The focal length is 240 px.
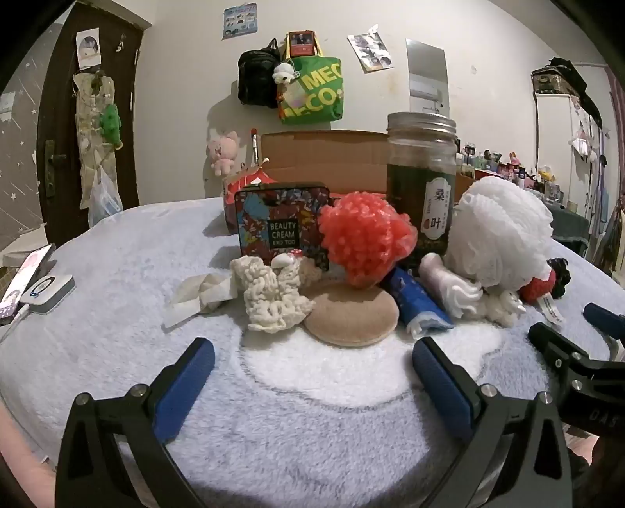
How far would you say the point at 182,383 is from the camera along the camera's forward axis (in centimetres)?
7.4

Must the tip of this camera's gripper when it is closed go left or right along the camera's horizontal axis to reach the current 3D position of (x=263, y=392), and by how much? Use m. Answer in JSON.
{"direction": "left", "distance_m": 0.021}

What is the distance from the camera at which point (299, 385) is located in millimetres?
93

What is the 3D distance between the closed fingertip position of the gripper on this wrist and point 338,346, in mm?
20

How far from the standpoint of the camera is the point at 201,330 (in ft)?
0.40

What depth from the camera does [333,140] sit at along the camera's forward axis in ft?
1.46

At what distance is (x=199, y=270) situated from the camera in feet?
0.61

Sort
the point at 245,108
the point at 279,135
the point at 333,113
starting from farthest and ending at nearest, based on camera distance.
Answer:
the point at 245,108, the point at 333,113, the point at 279,135

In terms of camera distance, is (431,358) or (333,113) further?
(333,113)

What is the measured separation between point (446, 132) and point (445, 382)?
157mm

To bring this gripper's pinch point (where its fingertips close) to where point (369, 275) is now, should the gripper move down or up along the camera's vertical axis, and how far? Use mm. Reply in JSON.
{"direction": "up", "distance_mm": 32}

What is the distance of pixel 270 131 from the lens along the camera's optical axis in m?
1.16

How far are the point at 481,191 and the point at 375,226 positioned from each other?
0.292ft

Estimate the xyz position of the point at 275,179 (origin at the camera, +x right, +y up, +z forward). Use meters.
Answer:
(-0.080, 0.193, 0.474)

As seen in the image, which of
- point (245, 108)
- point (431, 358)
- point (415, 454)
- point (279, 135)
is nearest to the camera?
point (415, 454)

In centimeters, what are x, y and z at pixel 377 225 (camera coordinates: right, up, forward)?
(3.1, 2.2, 11.1)

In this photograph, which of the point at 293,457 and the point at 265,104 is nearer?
the point at 293,457

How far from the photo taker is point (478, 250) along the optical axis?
0.12 meters

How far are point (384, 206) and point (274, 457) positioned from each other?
0.12 meters

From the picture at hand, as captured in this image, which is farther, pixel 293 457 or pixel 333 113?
pixel 333 113

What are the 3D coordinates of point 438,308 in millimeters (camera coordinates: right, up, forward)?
(70, -21, 120)

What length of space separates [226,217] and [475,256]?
0.24m

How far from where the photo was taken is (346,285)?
143 millimetres

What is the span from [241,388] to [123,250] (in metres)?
0.27

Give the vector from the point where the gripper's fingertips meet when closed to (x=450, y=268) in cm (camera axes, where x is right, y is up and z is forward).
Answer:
(9.0, 3.6, 0.8)

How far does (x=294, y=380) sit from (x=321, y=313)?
1.58 inches

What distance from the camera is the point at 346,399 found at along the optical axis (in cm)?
8.6
